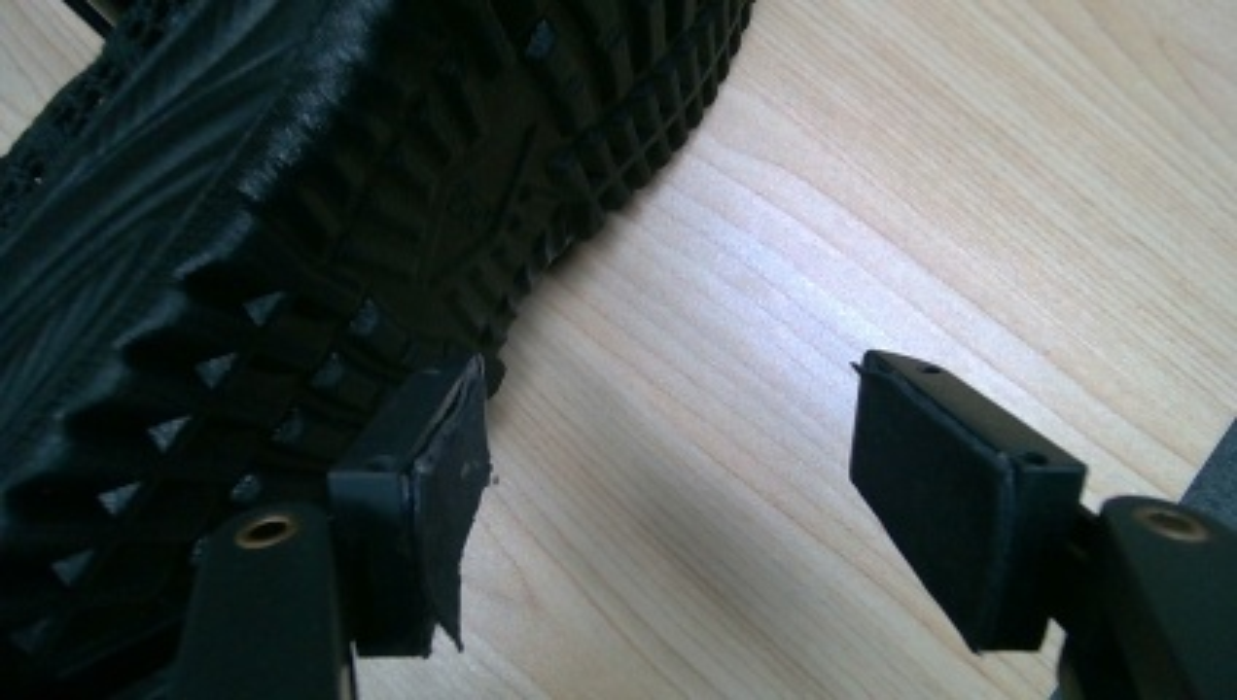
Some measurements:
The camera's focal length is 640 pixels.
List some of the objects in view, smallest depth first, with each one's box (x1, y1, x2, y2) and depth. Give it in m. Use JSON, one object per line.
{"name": "black textured shoe", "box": [0, 0, 750, 682], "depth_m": 0.076}
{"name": "dark gray fabric", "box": [0, 0, 201, 236], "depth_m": 0.091}
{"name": "dark gray fabric", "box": [1182, 423, 1237, 531], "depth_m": 0.155}

